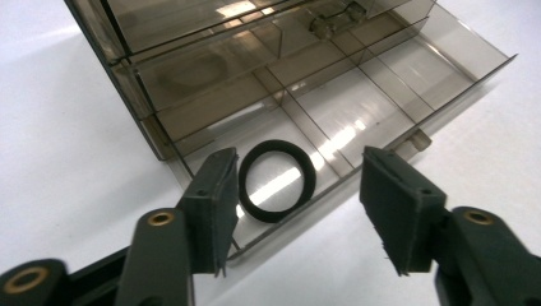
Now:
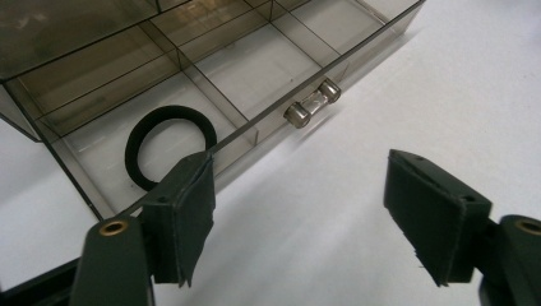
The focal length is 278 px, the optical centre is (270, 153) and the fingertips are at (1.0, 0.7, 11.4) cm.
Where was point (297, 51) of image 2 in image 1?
[382, 95]
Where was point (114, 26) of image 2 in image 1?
[233, 72]
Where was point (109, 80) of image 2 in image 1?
[224, 115]
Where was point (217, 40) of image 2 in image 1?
[313, 81]
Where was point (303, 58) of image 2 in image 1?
[387, 102]
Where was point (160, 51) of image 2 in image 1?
[265, 92]
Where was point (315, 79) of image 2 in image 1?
[409, 131]
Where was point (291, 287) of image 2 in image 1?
out of view
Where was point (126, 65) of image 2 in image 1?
[239, 103]
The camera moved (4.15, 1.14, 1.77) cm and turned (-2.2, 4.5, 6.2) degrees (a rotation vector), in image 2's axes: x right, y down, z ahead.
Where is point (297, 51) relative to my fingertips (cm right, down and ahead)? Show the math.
Same point in image 1: (382, 95)
Lens distortion: small
Without the rotation = (382, 95) rotated by (2.2, -4.5, -6.2) degrees = (351, 75)
Disparity in x = 351 - 297 = 54 px
Pixels from centre = 351 - 270 = 81 px
Depth = (focal length × move right - pixels from centre × move ahead) / disparity = (278 × 4.15 - 81 × 1.77) / 54 = (1153.7 - 143.37) / 54 = 1010.33 / 54 = 18.7 cm
Right of the camera = (x - centre x) × depth / focal length = (297 - 270) × 18.7 / 278 = 1.8 cm
Down from the camera = (y - centre y) × depth / focal length = (51 - 153) × 18.7 / 278 = -6.9 cm
From the fingertips = (right, down, depth) - fingertips = (1.8, -6.9, 18.7) - (1.0, 0.7, 11.4) = (0.8, -7.6, 7.3) cm
Between the fingers? no
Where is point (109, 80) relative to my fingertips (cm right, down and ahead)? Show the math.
Same point in image 1: (224, 115)
Lens distortion: small
Without the rotation = (224, 115) rotated by (2.2, -4.5, -6.2) degrees = (196, 110)
Disparity in x = 196 - 109 = 87 px
Pixels from centre = 196 - 270 = -74 px
Depth = (focal length × move right - pixels from centre × move ahead) / disparity = (278 × 4.15 - (-74) × 1.77) / 87 = (1153.7 - (-130.98)) / 87 = 1284.68 / 87 = 14.8 cm
Right of the camera = (x - centre x) × depth / focal length = (109 - 270) × 14.8 / 278 = -8.6 cm
Down from the camera = (y - centre y) × depth / focal length = (80 - 153) × 14.8 / 278 = -3.9 cm
From the fingertips = (right, down, depth) - fingertips = (-8.6, -3.9, 14.8) - (1.0, 0.7, 11.4) = (-9.6, -4.6, 3.4) cm
Between the fingers? no
